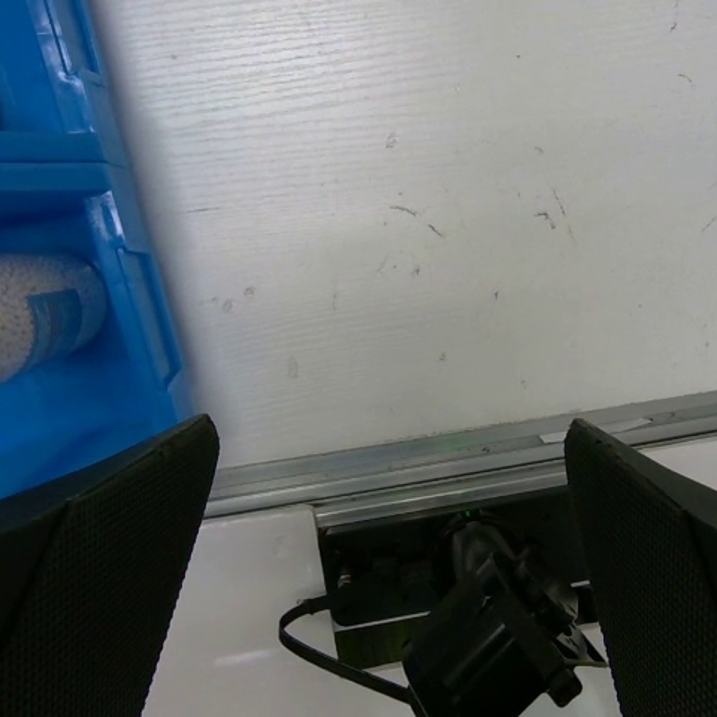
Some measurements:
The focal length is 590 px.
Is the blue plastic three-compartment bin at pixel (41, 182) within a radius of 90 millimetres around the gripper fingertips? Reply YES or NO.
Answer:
NO
